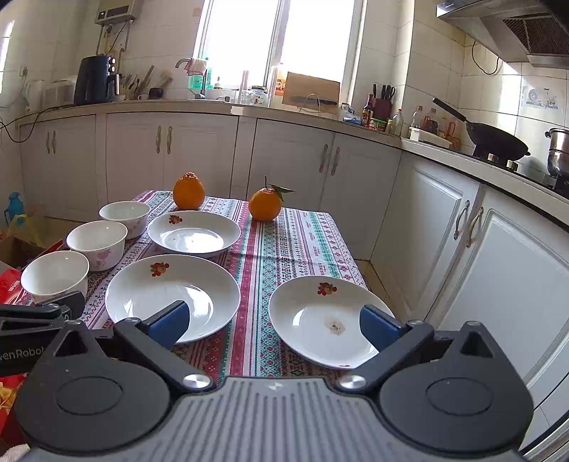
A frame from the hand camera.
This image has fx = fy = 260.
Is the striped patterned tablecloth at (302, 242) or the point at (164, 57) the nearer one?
striped patterned tablecloth at (302, 242)
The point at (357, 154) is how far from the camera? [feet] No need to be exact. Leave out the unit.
4
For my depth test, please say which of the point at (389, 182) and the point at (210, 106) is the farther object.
point at (389, 182)
